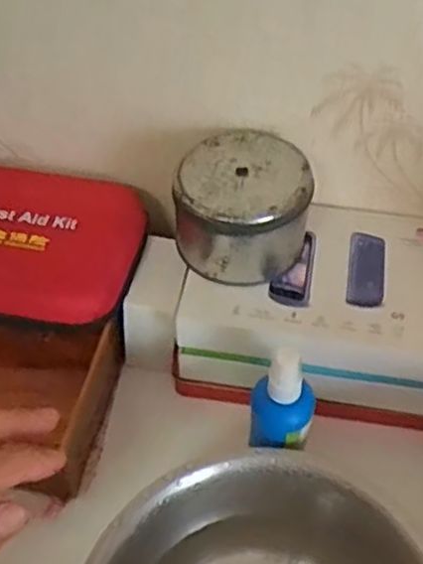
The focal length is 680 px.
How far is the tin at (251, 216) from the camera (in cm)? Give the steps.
Opposite edges: (242, 128), (242, 285)
Physical span ~ 11.0 cm
Span in pixels = 285 - 128 = 157 px
Depth = focal length * physical span / span in pixels = 680 * 11.0 / 157 = 47.6 cm
